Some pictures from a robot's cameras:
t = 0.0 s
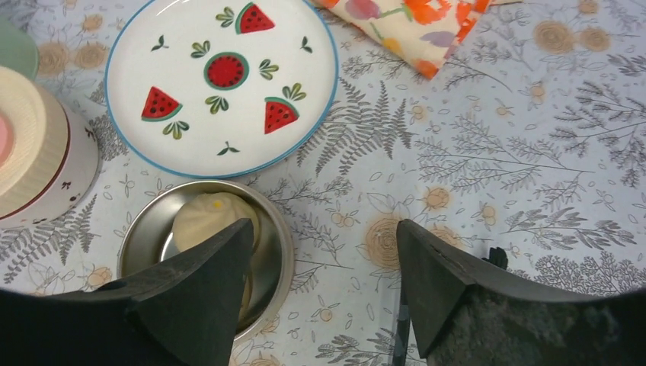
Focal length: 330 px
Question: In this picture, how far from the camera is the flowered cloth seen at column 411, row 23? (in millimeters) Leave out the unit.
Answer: 280

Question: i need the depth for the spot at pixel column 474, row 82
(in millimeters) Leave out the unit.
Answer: 310

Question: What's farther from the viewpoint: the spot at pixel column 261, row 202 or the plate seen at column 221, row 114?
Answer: plate seen at column 221, row 114

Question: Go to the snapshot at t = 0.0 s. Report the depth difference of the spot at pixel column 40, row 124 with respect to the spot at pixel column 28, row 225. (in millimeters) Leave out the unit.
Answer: -44

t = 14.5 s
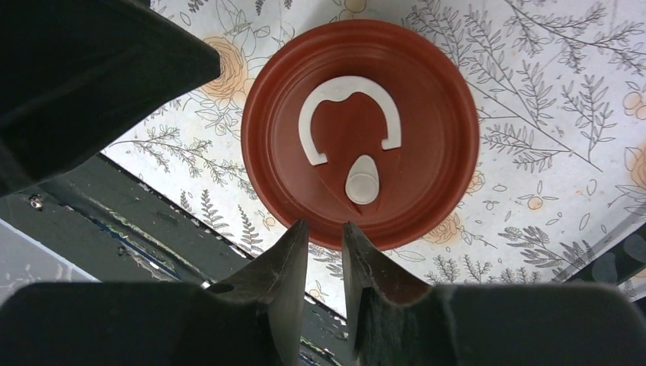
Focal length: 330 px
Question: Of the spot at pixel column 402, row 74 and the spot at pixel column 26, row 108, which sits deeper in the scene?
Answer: spot at pixel column 402, row 74

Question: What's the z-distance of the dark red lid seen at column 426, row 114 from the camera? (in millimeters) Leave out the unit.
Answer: 148

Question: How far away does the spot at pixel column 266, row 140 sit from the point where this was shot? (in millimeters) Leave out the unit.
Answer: 167

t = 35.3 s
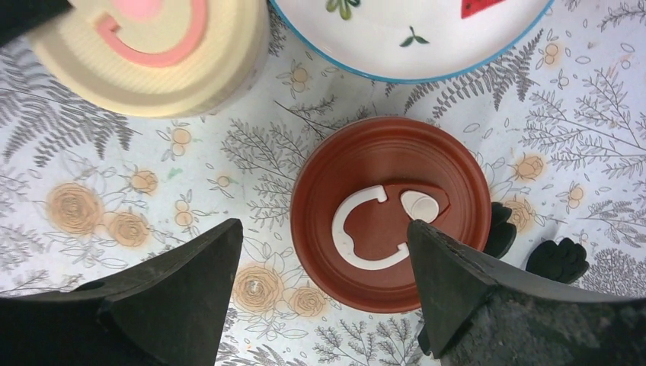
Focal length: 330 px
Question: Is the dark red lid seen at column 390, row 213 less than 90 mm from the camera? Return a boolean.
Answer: False

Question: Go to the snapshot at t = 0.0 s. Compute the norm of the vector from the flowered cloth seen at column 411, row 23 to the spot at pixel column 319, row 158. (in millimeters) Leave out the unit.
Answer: 140

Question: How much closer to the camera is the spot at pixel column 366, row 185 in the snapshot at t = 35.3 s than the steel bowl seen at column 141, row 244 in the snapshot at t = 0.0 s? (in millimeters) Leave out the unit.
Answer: 44

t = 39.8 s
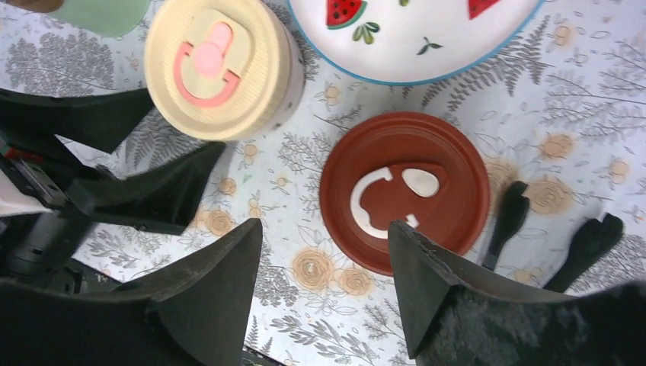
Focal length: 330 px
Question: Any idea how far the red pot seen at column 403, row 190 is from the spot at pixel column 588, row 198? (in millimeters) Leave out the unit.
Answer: 150

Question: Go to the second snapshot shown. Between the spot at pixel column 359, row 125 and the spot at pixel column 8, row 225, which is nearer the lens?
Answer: spot at pixel column 359, row 125

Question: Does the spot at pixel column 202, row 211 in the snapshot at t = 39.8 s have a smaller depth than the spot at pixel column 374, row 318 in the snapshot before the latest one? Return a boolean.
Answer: False

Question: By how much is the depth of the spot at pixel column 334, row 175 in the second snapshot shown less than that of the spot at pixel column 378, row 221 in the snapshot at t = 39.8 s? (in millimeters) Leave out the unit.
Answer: 64

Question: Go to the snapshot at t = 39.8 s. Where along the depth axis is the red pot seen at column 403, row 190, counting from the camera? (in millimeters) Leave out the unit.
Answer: 220

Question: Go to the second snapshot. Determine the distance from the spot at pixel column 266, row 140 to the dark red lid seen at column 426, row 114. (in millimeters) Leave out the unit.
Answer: 78

